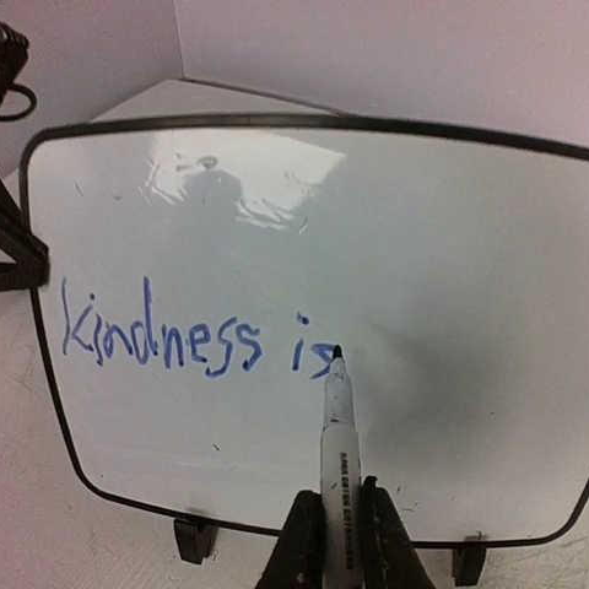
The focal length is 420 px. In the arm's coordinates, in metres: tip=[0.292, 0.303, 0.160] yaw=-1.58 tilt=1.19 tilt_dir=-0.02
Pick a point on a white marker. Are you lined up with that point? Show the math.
White marker: pixel (336, 442)
Where the gripper would land, going straight down: (348, 508)
Gap right in the image ≈ -0.003 m
Gap up in the image ≈ 0.016 m
Image right, in the arm's axes = (cos(yaw), sin(yaw)) = (cos(-1.58), sin(-1.58)) = (-0.009, -1.000)
Image up, in the arm's axes = (-sin(yaw), cos(yaw)) = (1.000, -0.009)
Move = gap right × image right + gap up × image up = -0.003 × (-0.009, -1.000) + 0.016 × (1.000, -0.009) = (0.016, 0.003) m
Target = tip + move = (0.292, 0.303) + (0.016, 0.003) = (0.308, 0.306) m
Length of the move = √(0.016² + 0.003²) = 0.016 m
Lined up (within 0.02 m)? 0.016 < 0.02, so yes
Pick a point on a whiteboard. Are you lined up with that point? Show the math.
Whiteboard: pixel (482, 307)
Where the gripper would land, going straight down: (348, 508)
Gap right in the image ≈ 0.052 m
Gap up in the image ≈ 0.076 m
Image right, in the arm's axes = (cos(yaw), sin(yaw)) = (cos(-1.58), sin(-1.58)) = (-0.009, -1.000)
Image up, in the arm's axes = (-sin(yaw), cos(yaw)) = (1.000, -0.009)
Move = gap right × image right + gap up × image up = 0.052 × (-0.009, -1.000) + 0.076 × (1.000, -0.009) = (0.076, -0.053) m
Target = tip + move = (0.292, 0.303) + (0.076, -0.053) = (0.368, 0.250) m
Length of the move = √(0.076² + (-0.053)²) = 0.093 m
Lined up (within 0.02 m)? 0.093 ≥ 0.02, so no
